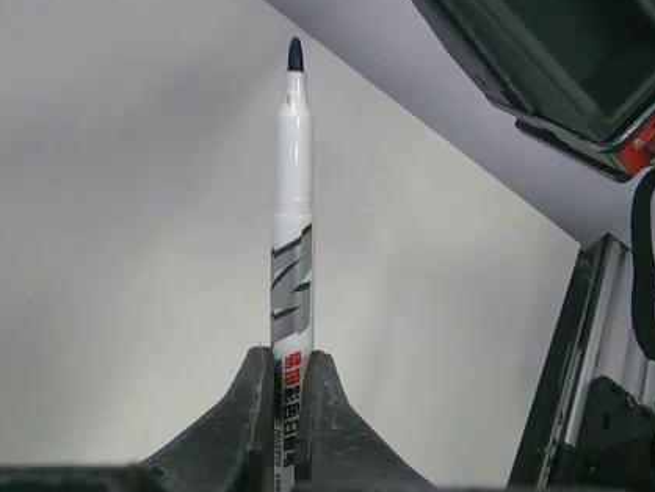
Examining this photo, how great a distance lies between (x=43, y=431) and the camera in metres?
0.31

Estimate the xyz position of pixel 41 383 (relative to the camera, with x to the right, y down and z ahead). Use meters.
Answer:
(-0.155, 0.074, 0.324)

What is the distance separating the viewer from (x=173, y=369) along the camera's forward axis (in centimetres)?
36.1

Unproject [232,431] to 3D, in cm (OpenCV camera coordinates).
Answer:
(-1.5, 2.9, 9.3)

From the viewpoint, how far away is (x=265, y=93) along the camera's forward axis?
0.54 metres

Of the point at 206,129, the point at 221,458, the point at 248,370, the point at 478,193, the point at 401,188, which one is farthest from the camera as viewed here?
the point at 478,193

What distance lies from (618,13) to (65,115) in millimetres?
394

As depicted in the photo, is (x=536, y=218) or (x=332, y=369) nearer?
(x=332, y=369)

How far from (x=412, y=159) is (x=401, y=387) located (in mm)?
241

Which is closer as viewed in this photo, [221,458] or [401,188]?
[221,458]

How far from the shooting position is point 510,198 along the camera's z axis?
0.62m

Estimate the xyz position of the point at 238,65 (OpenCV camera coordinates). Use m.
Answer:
(-0.078, -0.158, 0.550)

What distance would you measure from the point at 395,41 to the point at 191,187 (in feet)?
0.96

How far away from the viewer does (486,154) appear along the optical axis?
65.8cm

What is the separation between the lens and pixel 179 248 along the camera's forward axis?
0.41 meters

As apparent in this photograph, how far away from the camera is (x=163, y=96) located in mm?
489

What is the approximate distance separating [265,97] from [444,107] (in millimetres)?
205

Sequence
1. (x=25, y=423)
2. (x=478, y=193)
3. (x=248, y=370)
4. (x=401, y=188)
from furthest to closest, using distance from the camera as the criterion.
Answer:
(x=478, y=193) > (x=401, y=188) > (x=25, y=423) > (x=248, y=370)

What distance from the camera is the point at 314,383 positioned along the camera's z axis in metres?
0.12

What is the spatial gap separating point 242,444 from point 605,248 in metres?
0.63

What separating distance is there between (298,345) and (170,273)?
0.28 m

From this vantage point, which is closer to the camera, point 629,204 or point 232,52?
point 232,52

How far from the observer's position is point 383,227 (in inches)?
20.14
